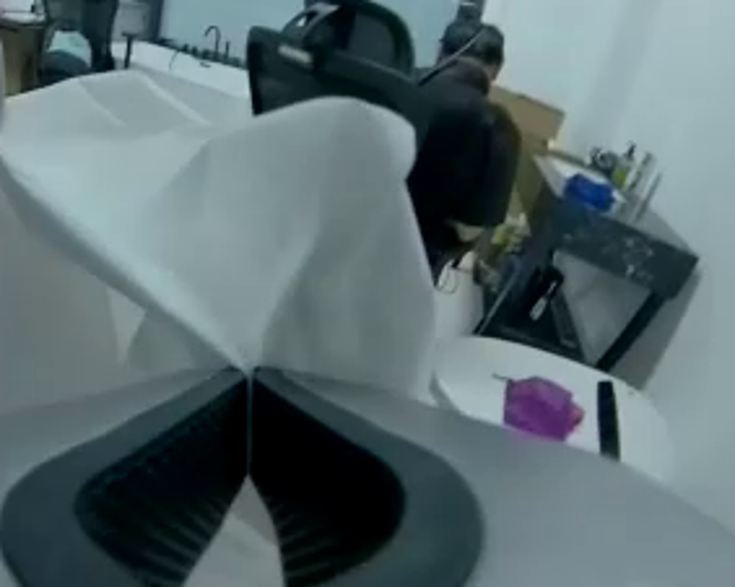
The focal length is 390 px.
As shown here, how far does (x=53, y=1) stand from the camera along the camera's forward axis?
1.421 m

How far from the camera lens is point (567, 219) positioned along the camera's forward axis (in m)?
1.084

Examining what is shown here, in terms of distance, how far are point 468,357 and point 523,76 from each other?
174.8cm

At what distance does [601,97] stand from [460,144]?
54.86 inches

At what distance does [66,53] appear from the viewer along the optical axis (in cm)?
146.9

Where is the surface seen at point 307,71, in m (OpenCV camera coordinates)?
(-0.098, -0.418, 0.660)

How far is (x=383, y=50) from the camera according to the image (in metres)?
0.635

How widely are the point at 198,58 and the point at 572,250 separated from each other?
9.283 feet

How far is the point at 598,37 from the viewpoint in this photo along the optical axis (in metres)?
1.703

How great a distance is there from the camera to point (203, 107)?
2014 millimetres

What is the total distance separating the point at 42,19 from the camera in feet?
4.720

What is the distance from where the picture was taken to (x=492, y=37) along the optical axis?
910mm

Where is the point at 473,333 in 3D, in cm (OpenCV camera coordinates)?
(36.9, 14.5, 143.6)

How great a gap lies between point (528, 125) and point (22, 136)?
2.344 m

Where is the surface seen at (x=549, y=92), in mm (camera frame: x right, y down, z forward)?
(1072, -1038, 2001)

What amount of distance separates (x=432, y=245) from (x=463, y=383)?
0.334 m

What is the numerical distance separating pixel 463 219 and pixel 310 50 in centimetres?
56.4

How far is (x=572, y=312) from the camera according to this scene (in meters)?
1.615
